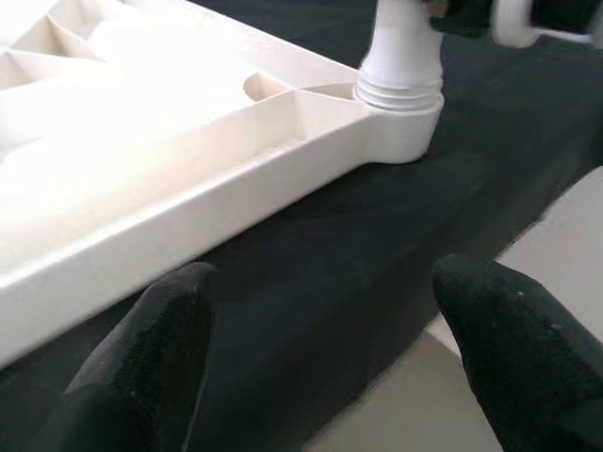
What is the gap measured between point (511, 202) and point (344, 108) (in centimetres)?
14.0

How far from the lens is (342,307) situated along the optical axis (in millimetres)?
189

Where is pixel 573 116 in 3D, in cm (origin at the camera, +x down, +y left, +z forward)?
(-10.0, -24.4, 34.5)

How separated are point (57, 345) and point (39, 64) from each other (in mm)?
223

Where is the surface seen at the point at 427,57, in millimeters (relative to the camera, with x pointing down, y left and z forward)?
(-99, -72, 223)

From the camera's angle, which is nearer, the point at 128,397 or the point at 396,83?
the point at 128,397

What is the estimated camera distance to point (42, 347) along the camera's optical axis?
0.161 meters

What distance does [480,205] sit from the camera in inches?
9.99

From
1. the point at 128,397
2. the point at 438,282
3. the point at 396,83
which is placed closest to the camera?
the point at 128,397

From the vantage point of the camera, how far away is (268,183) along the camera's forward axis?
0.696ft

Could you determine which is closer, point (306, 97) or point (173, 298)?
point (173, 298)

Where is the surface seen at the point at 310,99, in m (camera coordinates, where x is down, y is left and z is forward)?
(-0.085, -0.004, 0.254)

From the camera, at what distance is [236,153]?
0.806 feet

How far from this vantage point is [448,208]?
0.784 ft

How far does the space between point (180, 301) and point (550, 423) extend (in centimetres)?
6.9

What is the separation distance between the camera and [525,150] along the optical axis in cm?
29.8

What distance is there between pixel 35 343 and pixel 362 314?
0.147 metres

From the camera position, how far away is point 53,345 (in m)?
0.162

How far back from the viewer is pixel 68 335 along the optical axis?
16.5 cm

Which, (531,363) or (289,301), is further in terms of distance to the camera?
(289,301)

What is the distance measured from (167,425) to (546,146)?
344 mm

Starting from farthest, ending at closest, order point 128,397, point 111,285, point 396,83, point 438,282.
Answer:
point 396,83 > point 111,285 > point 438,282 > point 128,397

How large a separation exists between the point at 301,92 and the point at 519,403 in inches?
8.89
